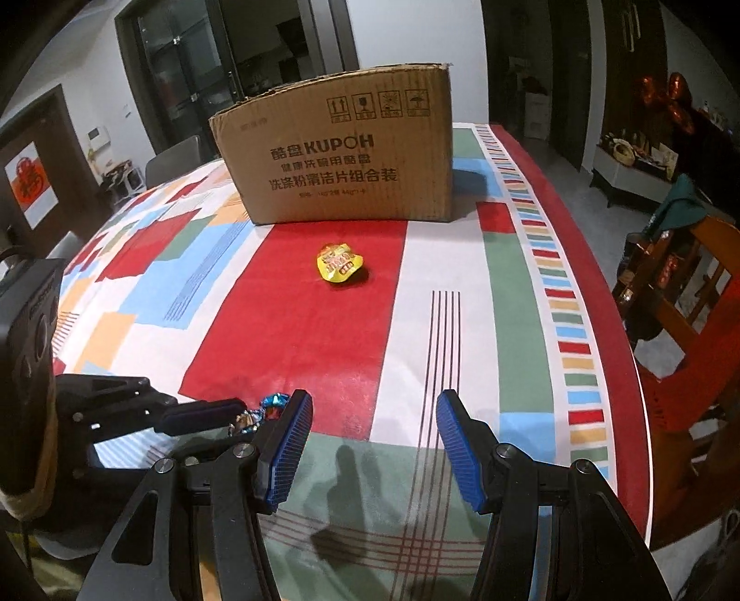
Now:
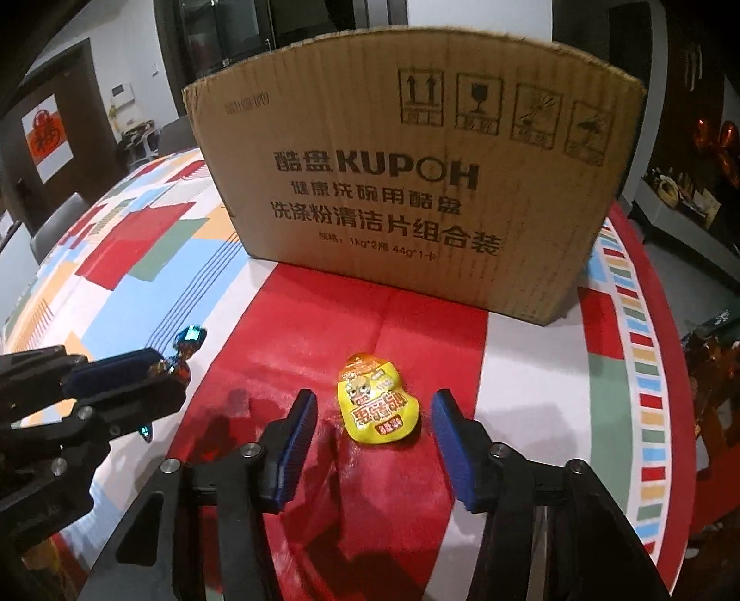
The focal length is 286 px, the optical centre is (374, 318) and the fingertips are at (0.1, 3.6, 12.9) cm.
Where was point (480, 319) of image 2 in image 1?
[402, 225]
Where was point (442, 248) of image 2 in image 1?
[367, 184]
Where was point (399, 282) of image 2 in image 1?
[350, 215]
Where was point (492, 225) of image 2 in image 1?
[388, 163]
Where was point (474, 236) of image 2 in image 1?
[381, 171]
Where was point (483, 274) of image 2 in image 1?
[394, 194]
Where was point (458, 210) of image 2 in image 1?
[369, 159]
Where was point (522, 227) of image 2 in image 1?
[404, 159]
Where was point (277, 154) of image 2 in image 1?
[272, 150]
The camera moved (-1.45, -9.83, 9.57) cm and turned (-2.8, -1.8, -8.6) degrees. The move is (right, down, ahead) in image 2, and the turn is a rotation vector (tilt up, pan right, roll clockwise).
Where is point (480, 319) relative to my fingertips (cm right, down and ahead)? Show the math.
Match in image 1: (402, 225)
Lens distortion: small
With the camera's turn undone = (402, 225) rotated by (2.8, 1.8, 8.6) degrees = (427, 215)
Parallax in y = 215 - 319 = -104 px
Pixels from centre = 215 - 318 = -103 px
Depth = (focal length × move down - pixels from centre × move ahead) / parallax = (286 × (-9.83) - (-103) × 9.57) / (-104) = (-2811.38 - (-985.71)) / (-104) = -1825.67 / (-104) = 17.6 cm
Right of the camera ≈ 6.8 cm
Down from the camera ≈ 0.0 cm
Offset = (right, down, depth) - fingertips = (6.8, 0.0, 17.6) - (0.1, 3.6, 12.9) = (6.7, -3.6, 4.7) cm
Between the fingers? no
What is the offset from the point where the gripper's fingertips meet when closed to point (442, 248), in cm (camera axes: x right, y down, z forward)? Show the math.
Match in image 1: (367, 184)
Lens distortion: too large to triangulate
Depth ≈ 14.2 cm
Right of the camera ≈ 3.5 cm
Down from the camera ≈ -3.6 cm
Offset = (right, down, depth) - fingertips = (3.5, -3.6, 14.2) - (0.1, 3.6, 12.9) = (3.4, -7.2, 1.3) cm
Between the fingers? no
